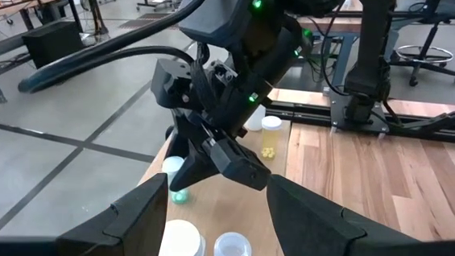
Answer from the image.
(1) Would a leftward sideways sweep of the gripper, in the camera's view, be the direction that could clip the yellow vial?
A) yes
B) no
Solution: B
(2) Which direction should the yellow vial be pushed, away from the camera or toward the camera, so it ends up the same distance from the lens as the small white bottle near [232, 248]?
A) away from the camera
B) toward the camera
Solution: B
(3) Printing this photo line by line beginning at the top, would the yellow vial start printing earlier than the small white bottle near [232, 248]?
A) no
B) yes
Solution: B
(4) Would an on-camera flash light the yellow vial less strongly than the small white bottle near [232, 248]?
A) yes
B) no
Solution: A
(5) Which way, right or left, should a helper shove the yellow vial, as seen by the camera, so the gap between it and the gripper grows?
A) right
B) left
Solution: A
